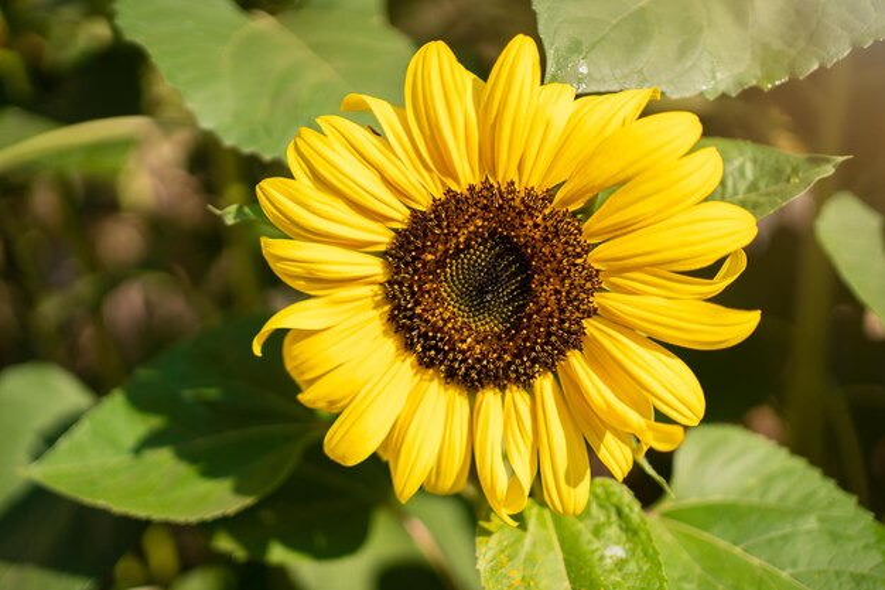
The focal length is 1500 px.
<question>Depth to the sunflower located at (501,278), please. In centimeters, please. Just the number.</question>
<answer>44.0</answer>
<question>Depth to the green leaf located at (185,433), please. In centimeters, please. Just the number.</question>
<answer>48.2</answer>
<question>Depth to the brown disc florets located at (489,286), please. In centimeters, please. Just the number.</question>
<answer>43.9</answer>
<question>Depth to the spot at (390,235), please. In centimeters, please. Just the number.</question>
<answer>42.3</answer>
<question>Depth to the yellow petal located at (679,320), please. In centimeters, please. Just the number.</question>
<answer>39.4</answer>
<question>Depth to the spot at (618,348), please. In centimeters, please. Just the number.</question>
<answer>40.5</answer>
